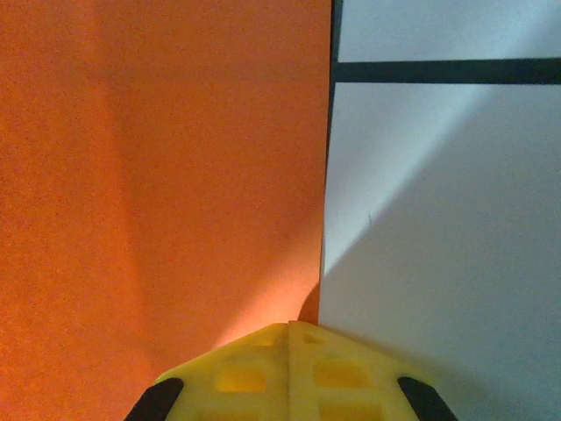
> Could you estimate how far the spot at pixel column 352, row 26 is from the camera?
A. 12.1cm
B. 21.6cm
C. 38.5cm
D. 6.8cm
D
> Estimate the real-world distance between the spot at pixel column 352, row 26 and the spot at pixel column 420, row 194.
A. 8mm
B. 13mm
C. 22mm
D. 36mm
D
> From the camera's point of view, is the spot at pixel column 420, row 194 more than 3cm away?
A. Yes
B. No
A
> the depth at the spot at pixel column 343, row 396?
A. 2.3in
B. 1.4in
A
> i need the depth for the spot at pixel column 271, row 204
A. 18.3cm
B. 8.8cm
B
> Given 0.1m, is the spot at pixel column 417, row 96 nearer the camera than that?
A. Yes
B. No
A
